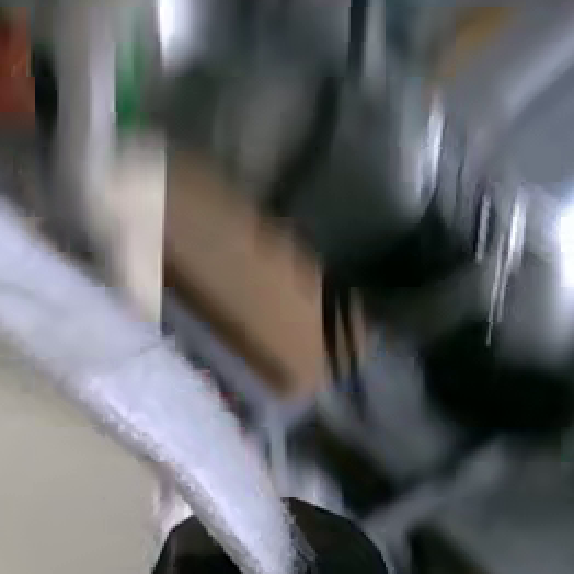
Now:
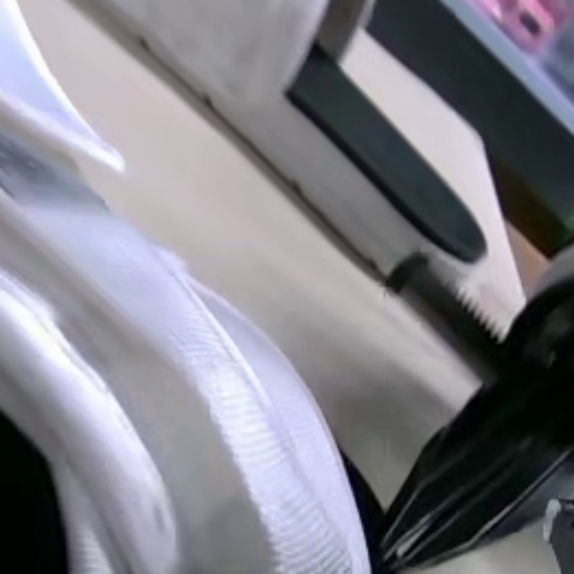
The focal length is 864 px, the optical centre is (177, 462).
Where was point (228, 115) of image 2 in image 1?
out of view
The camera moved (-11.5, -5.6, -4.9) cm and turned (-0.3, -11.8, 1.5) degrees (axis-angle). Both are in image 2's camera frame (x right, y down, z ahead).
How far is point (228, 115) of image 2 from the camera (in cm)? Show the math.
Match in image 1: out of view, so can't triangulate
Depth ≈ 34.4 cm
